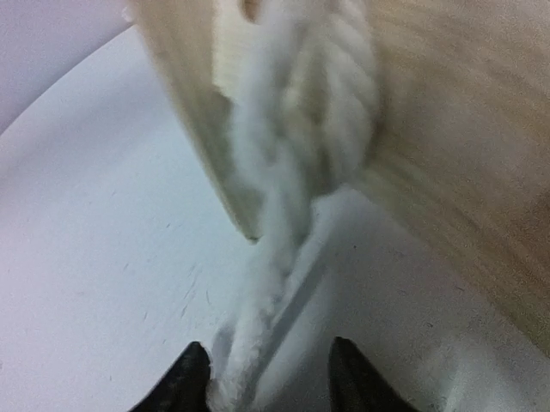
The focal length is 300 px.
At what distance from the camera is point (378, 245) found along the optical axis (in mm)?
120

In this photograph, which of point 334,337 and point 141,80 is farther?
point 141,80

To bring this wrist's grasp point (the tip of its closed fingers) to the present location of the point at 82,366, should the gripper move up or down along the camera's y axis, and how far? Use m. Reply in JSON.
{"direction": "down", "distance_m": 0.026}

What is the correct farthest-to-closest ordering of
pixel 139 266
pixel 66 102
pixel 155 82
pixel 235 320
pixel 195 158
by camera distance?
pixel 66 102 > pixel 155 82 > pixel 195 158 > pixel 139 266 > pixel 235 320

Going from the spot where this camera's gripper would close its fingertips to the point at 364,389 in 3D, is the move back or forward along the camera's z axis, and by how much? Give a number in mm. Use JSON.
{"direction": "back", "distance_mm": 31}

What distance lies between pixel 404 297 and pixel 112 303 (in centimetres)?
13.2

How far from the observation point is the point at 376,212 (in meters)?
0.129

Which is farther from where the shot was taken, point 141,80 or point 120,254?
point 141,80

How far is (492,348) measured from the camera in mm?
84

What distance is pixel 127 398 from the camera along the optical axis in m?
0.098

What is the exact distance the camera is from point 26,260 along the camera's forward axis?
151 mm

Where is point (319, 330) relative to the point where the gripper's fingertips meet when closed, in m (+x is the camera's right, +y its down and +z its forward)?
(0.019, -0.004, 0.011)

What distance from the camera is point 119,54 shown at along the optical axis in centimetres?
31.8

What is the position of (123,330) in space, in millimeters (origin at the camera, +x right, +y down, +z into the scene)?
(-67, 57, 117)

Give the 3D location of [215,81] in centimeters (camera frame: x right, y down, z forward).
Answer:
(-1.4, -3.3, 7.2)

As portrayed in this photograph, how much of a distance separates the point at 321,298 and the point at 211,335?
47mm

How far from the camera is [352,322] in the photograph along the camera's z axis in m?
0.104

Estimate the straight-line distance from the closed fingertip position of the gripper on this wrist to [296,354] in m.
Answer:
0.013

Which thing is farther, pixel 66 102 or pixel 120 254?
pixel 66 102

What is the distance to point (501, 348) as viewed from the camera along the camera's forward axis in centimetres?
8.3

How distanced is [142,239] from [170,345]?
5.9 cm

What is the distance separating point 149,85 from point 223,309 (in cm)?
21.5

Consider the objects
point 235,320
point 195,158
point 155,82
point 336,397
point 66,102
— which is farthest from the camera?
point 66,102

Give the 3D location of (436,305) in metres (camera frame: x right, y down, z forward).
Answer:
(0.066, 0.039, 0.100)

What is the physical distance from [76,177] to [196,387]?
178mm

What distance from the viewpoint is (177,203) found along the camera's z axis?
0.499 ft

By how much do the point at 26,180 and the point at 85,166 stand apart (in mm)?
83
